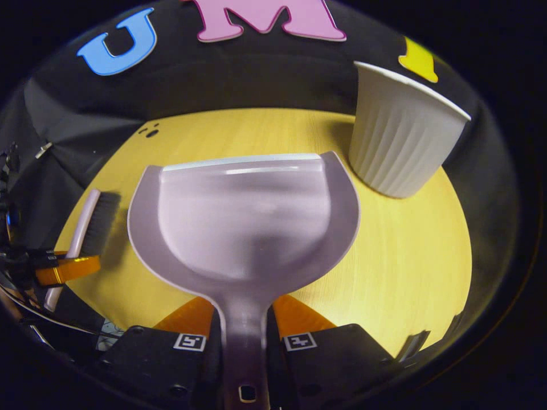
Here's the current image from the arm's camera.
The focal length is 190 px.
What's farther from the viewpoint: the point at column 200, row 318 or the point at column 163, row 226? the point at column 163, row 226
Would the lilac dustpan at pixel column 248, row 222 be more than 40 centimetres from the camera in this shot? nope
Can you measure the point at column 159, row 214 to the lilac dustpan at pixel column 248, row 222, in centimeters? 9.9 centimetres
